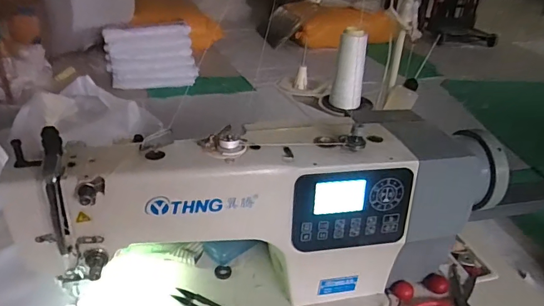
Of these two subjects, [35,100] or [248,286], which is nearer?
[248,286]

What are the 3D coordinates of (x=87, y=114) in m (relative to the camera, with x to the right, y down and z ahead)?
(-0.686, -0.144, 1.606)

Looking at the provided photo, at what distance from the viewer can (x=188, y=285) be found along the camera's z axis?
615 mm

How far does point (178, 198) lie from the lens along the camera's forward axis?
1.543ft

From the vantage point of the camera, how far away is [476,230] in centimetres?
204.1

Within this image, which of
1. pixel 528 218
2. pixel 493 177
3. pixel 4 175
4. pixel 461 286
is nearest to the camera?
pixel 4 175

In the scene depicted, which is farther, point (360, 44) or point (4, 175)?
point (360, 44)

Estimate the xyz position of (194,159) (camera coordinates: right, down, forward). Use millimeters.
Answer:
(-86, 7, 483)

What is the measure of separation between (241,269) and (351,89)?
1.498ft

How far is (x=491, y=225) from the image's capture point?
196.2 cm

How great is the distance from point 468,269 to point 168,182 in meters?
0.501

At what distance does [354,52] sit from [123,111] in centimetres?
99.5

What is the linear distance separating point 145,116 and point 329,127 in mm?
1947

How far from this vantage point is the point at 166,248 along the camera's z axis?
663mm

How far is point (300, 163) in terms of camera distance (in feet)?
1.619

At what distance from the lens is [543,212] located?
5.584 ft

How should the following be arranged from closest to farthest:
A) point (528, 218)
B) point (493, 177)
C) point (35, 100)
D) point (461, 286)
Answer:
point (493, 177) → point (461, 286) → point (35, 100) → point (528, 218)

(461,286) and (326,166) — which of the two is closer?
(326,166)

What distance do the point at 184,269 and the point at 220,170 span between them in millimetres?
232

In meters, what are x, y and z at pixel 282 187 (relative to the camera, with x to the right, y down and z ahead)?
(0.012, 0.039, 0.494)

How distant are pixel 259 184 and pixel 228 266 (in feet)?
0.709

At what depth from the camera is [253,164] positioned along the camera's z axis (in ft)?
1.609

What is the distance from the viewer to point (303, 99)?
1.016m
